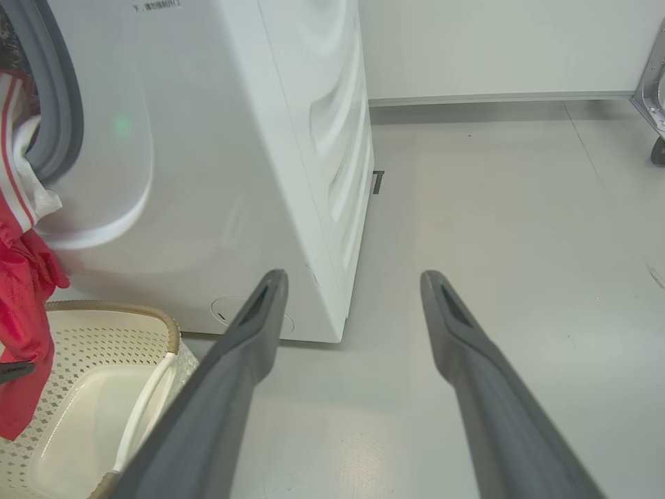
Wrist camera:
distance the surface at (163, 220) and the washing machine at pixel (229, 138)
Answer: Estimated: 129 mm.
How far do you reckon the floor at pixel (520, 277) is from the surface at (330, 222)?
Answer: approx 353 mm
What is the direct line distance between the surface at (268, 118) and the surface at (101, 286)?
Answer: Around 361 mm.
